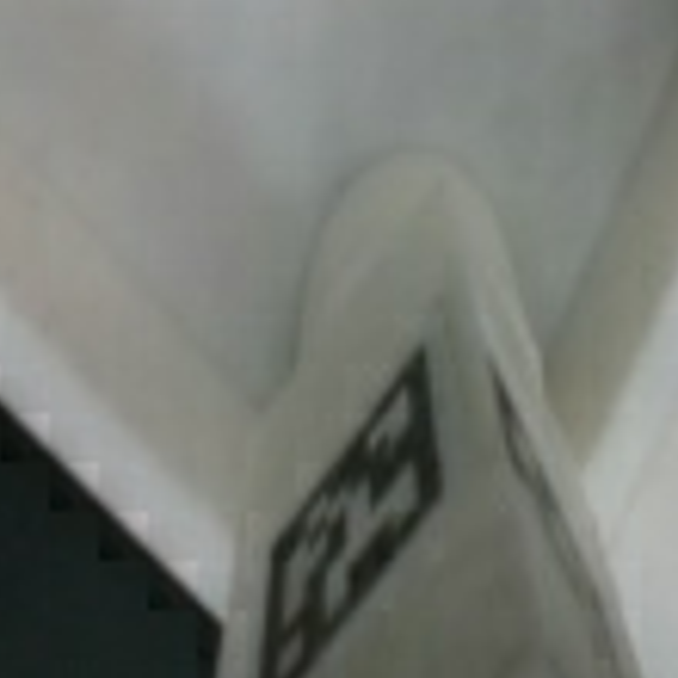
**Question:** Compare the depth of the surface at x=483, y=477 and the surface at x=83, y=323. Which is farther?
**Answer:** From the camera's viewpoint, the farther of the surface at x=483, y=477 and the surface at x=83, y=323 is the surface at x=83, y=323.

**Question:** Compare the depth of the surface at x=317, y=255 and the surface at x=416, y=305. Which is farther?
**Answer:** From the camera's viewpoint, the farther of the surface at x=317, y=255 and the surface at x=416, y=305 is the surface at x=317, y=255.

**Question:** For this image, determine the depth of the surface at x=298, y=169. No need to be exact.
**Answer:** The picture puts the surface at x=298, y=169 at a depth of 0.15 m.

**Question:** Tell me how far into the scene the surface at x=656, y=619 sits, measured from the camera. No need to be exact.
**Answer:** The surface at x=656, y=619 sits 0.13 m from the camera.

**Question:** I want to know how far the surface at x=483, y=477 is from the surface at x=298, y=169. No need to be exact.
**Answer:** distance from the surface at x=483, y=477 to the surface at x=298, y=169 is roughly 0.08 m

